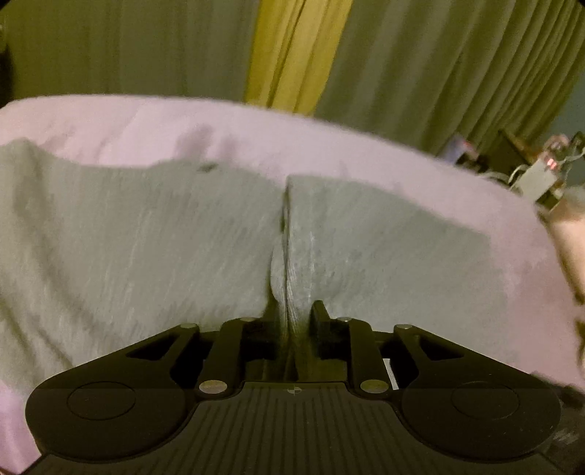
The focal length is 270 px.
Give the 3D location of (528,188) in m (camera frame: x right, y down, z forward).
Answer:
(1.116, -0.243, 0.944)

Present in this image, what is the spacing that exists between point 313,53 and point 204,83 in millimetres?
454

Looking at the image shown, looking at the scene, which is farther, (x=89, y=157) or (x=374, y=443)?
(x=89, y=157)

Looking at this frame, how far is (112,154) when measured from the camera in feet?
0.925

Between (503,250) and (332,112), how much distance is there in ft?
3.233

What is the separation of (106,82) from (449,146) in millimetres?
1621

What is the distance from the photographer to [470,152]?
1004mm

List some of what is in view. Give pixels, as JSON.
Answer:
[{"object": "pink bedspread", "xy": [329, 154]}, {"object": "grey pants", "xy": [146, 240]}]

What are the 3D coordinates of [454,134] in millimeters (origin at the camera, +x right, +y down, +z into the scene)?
(801, -527, 1140)

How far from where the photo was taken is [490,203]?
50.6cm

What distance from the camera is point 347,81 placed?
102.3cm

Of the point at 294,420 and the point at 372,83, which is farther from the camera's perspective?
the point at 372,83

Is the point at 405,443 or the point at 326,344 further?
the point at 326,344

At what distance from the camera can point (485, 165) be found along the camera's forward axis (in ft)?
3.088

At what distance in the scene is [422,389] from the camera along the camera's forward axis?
0.055 metres

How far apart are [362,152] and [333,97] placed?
0.788 metres

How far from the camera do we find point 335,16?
763 millimetres

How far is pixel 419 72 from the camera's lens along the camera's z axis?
3.160 ft
